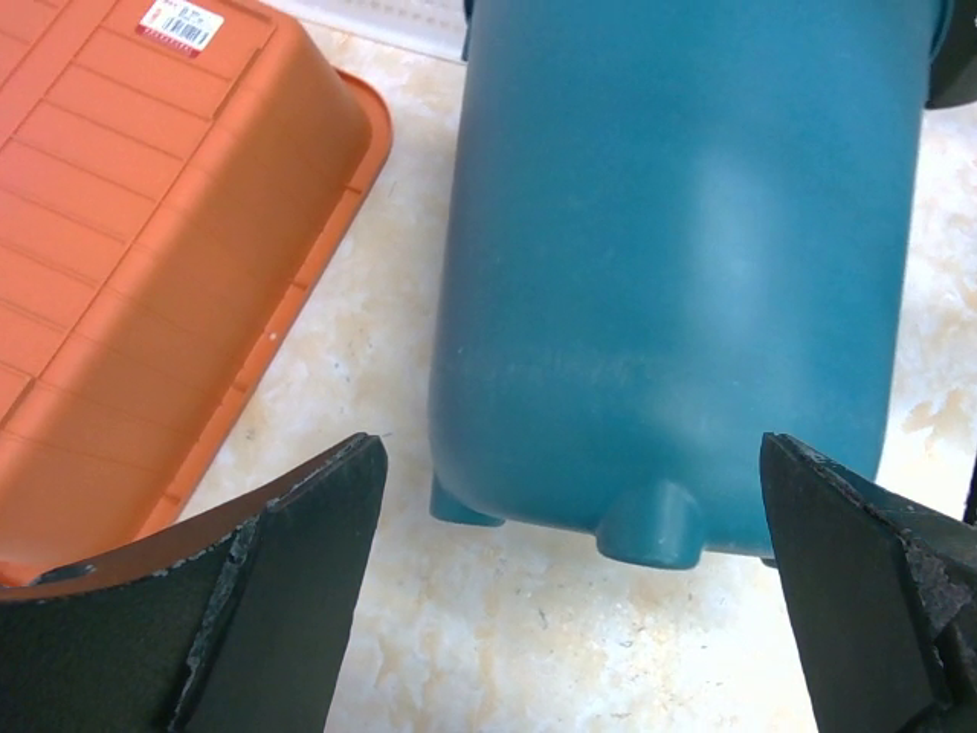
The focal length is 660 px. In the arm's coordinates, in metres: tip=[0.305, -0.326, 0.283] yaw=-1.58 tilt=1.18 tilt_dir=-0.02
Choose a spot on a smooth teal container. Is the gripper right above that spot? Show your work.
Smooth teal container: at (673, 278)
Where the gripper would land: (562, 494)
Offset right in the picture ≈ 0.036 m
Offset up in the picture ≈ 0.068 m
Picture right, in the arm's axes = (cos(yaw), sin(yaw)) = (cos(-1.58), sin(-1.58)) = (-0.009, -1.000)
Picture up, in the arm's axes = (-sin(yaw), cos(yaw)) = (1.000, -0.009)
Move = offset right * picture right + offset up * picture up = 0.036 * (-0.009, -1.000) + 0.068 * (1.000, -0.009) = (0.068, -0.037) m
Goal = tip + move = (0.305, -0.326) + (0.068, -0.037) = (0.373, -0.363) m
Length of the move = sqrt(0.068^2 + (-0.037)^2) = 0.077 m
Lined up (within 0.02 m)? 0.077 >= 0.02, so no
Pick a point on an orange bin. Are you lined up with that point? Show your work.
Orange bin: at (151, 145)
Where the gripper would land: (562, 494)
Offset right in the picture ≈ -0.215 m
Offset up in the picture ≈ 0.185 m
Picture right, in the arm's axes = (cos(yaw), sin(yaw)) = (cos(-1.58), sin(-1.58)) = (-0.009, -1.000)
Picture up, in the arm's axes = (-sin(yaw), cos(yaw)) = (1.000, -0.009)
Move = offset right * picture right + offset up * picture up = -0.215 * (-0.009, -1.000) + 0.185 * (1.000, -0.009) = (0.187, 0.213) m
Goal = tip + move = (0.305, -0.326) + (0.187, 0.213) = (0.492, -0.113) m
Length of the move = sqrt(0.187^2 + 0.213^2) = 0.283 m
Lined up (within 0.02 m)? 0.283 >= 0.02, so no
